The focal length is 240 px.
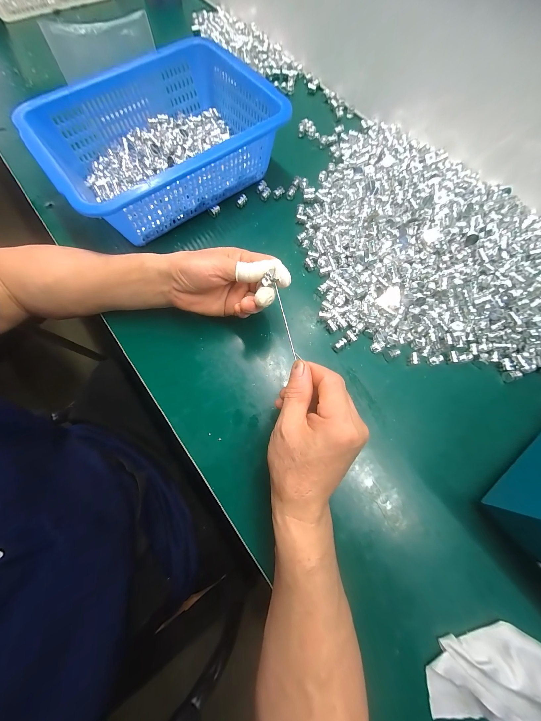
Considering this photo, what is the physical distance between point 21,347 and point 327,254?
820 millimetres

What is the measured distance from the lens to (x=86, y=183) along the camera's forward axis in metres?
0.360

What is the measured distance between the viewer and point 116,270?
274 mm

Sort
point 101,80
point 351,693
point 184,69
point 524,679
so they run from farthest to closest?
point 184,69, point 101,80, point 524,679, point 351,693

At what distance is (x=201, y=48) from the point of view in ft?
1.163

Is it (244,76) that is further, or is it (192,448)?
(244,76)

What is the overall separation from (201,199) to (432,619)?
0.559m

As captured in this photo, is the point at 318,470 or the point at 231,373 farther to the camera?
the point at 231,373

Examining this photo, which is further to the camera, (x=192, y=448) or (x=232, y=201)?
(x=232, y=201)

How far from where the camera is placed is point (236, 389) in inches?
11.86

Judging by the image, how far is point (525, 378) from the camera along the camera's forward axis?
300 mm

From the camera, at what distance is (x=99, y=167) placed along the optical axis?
37.2 cm

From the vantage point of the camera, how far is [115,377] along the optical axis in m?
0.507

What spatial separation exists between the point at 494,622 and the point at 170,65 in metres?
0.783

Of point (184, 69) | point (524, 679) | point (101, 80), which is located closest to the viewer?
point (524, 679)

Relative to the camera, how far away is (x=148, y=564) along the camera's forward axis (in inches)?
13.17

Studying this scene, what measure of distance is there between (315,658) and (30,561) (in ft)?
0.713

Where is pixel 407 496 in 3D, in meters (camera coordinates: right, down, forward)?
(0.152, 0.151, 0.271)

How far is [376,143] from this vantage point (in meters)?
0.389

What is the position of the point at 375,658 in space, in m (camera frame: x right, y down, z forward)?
(0.099, 0.279, 0.228)

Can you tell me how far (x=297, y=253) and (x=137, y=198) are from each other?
0.687 feet

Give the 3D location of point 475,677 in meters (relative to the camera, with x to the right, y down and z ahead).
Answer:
(0.180, 0.279, 0.215)

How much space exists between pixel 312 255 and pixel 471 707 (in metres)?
0.488
